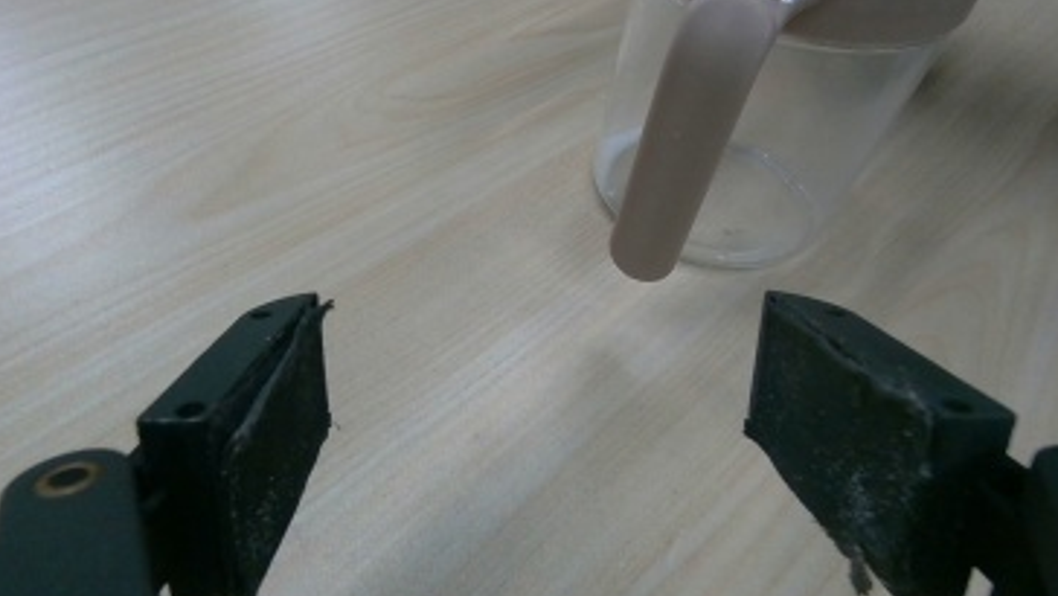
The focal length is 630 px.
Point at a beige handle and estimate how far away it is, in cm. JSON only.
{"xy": [733, 18], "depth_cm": 11.9}
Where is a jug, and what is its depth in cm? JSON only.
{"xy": [736, 100], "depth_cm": 12.5}
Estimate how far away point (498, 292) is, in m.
0.19
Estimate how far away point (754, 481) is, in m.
0.15
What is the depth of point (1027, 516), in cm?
6.1
